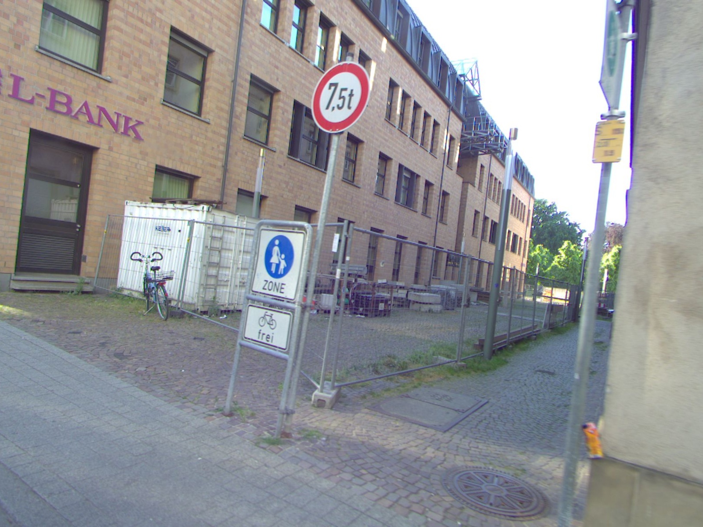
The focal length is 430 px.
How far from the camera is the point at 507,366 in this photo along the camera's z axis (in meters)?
8.53

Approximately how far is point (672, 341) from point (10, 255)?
1177 centimetres

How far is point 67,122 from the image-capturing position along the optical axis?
10275 millimetres

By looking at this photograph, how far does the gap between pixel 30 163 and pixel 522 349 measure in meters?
12.6

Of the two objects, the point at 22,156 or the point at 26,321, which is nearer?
the point at 26,321

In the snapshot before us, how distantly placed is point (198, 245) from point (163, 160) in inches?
161

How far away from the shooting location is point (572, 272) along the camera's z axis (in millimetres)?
75711

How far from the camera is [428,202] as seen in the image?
28.7 meters

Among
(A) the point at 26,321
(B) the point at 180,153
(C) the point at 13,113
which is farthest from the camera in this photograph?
(B) the point at 180,153

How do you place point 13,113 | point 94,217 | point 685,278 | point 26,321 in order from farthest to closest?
point 94,217
point 13,113
point 26,321
point 685,278

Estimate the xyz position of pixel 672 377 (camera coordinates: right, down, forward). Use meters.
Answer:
(1.53, 0.52, 2.05)

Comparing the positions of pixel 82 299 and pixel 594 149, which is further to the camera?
pixel 82 299

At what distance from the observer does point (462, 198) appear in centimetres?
3443

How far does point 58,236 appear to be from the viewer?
10.6 metres

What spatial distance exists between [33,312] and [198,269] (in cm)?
305

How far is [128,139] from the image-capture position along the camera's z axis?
1147cm

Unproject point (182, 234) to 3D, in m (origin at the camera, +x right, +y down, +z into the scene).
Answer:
(-3.86, -0.63, 9.94)

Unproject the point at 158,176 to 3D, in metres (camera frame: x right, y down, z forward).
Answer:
(-5.71, -2.47, 12.88)

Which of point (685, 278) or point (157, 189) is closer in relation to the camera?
point (685, 278)

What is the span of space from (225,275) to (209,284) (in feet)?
1.56

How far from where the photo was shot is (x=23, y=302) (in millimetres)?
8697

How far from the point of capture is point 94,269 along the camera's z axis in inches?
435

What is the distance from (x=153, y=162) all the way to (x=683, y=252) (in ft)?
41.2
